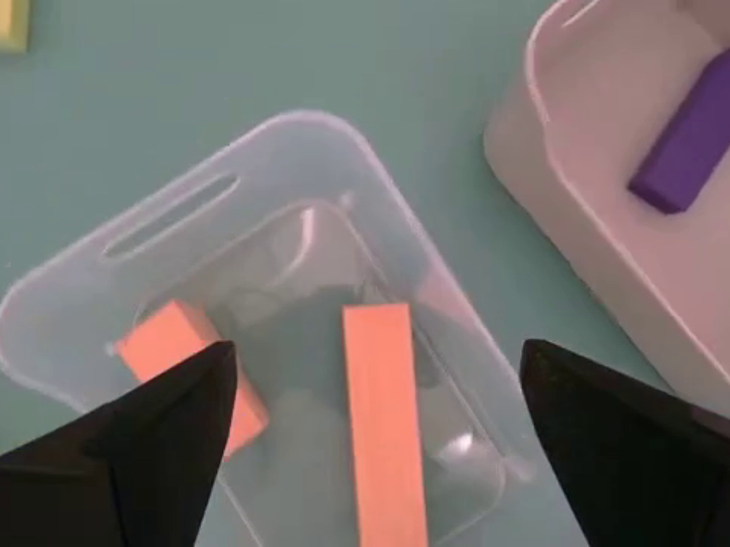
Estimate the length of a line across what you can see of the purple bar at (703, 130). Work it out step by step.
Actual size ≈ 2.7 cm
Edges: (676, 112), (728, 147)
Size in pixels = √((728 − 676)² + (147 − 112)²) = 63 px
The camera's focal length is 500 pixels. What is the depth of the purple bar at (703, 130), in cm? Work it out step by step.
Depth = focal length × actual size ÷ size in pixels = 500 × 2.7 ÷ 63 = 21.4 cm
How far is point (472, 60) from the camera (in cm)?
24.5
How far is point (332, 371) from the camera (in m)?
0.239
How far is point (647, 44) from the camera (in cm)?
24.0
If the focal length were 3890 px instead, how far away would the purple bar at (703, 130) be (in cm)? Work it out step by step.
Depth = focal length × actual size ÷ size in pixels = 3890 × 2.7 ÷ 63 = 166.7 cm
